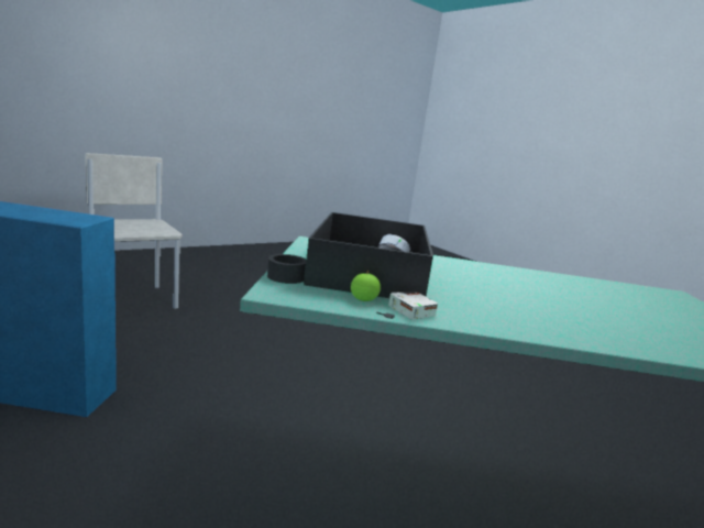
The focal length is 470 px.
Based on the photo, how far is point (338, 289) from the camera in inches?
45.43

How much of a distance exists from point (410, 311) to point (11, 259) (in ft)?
4.757

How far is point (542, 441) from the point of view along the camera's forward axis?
2016 mm

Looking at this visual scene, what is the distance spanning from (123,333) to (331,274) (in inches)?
70.08

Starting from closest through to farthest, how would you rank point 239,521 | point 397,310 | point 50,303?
point 397,310, point 239,521, point 50,303

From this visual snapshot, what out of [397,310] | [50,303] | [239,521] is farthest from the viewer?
[50,303]

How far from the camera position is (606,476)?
1844 mm

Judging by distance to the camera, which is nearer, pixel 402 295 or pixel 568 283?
pixel 402 295

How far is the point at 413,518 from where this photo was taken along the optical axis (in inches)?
59.78

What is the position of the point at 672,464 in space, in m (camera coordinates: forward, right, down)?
(1.975, 1.341, 0.840)

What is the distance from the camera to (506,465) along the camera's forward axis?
1.831 m

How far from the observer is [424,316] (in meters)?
1.050

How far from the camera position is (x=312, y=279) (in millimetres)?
1153

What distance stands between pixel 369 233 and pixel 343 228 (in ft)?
0.273

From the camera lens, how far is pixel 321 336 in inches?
108.12

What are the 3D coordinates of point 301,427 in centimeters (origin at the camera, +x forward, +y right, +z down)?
(190.0, -20.1, 65.8)

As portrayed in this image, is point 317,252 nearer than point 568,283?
Yes

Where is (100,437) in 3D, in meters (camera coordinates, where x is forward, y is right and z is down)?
(1.697, -0.904, 0.623)

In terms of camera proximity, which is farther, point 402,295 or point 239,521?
point 239,521

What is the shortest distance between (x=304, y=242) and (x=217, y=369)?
1006 millimetres

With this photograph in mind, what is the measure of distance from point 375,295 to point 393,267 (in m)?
0.086

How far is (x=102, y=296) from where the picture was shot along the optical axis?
1.777 meters

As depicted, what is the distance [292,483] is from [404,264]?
0.941 m
